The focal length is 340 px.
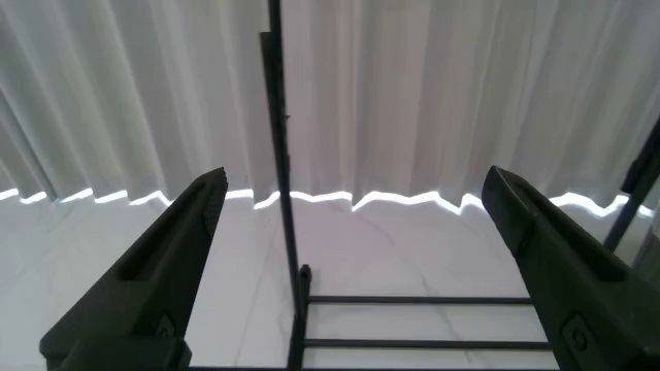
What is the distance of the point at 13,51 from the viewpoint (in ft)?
3.822

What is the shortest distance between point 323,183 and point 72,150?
3.402 feet

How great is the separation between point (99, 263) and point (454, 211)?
133.5 centimetres

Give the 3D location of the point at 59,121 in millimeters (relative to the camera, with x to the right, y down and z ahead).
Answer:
(-1051, -252, 1279)

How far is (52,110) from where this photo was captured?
49.85 inches

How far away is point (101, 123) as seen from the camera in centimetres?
127.3

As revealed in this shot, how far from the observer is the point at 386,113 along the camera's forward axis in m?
1.268

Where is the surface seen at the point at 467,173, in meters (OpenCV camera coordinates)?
(0.551, -0.050, 1.342)

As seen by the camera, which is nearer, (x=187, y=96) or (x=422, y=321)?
(x=422, y=321)

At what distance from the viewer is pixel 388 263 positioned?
1.137 m

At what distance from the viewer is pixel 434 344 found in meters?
0.869

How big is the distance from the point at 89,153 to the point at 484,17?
5.130 feet

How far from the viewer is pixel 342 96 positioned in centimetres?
123.5

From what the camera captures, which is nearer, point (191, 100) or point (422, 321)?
point (422, 321)

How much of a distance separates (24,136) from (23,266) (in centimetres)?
53.5

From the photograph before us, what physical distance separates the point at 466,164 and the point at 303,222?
0.679m

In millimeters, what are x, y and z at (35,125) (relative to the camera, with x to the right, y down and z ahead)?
(-1160, -240, 1298)

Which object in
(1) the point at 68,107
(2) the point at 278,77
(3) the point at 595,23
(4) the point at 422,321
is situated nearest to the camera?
(2) the point at 278,77

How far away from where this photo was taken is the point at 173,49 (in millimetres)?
1172

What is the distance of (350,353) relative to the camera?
0.856m

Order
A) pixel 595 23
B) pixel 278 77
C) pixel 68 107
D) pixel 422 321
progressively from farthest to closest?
pixel 68 107
pixel 595 23
pixel 422 321
pixel 278 77

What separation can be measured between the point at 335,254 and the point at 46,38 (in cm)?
124.3

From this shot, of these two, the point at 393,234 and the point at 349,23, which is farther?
the point at 393,234
